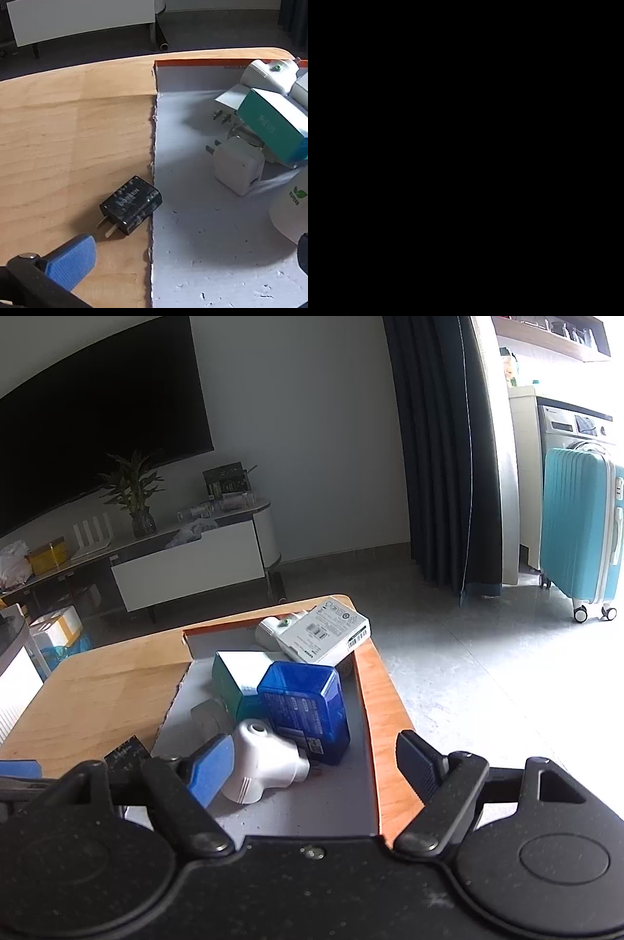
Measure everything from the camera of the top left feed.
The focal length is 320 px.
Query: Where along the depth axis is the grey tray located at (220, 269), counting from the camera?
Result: ~24 centimeters
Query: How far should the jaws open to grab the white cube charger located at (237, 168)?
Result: ~5 centimeters
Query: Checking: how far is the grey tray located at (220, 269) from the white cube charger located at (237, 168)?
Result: ~9 centimeters
